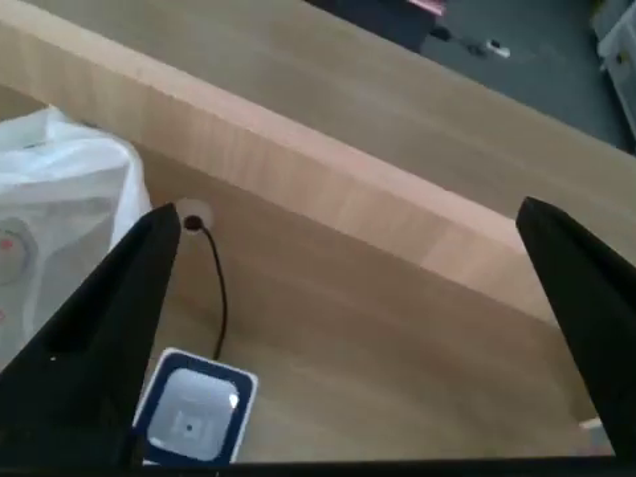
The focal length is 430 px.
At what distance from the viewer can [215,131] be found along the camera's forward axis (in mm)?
544

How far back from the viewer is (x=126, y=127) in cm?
56.6

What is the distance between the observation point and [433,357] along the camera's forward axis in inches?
22.42

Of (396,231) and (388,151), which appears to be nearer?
(388,151)

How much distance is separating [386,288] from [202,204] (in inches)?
11.04

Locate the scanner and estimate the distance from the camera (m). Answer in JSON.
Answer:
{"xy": [195, 411], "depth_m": 0.374}

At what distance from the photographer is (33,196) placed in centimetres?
37.7

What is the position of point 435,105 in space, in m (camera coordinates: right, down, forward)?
(0.110, -0.126, 0.404)

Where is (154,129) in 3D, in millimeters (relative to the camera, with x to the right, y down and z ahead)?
(-218, -146, 562)

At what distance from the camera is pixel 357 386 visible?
1.670 feet

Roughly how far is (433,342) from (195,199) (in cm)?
37.9

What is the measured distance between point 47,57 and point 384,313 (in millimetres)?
527

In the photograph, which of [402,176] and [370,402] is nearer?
[402,176]

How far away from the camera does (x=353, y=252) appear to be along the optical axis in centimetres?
61.9

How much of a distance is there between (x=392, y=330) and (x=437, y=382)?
0.085m

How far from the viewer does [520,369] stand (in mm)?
610

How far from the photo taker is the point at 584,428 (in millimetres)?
591
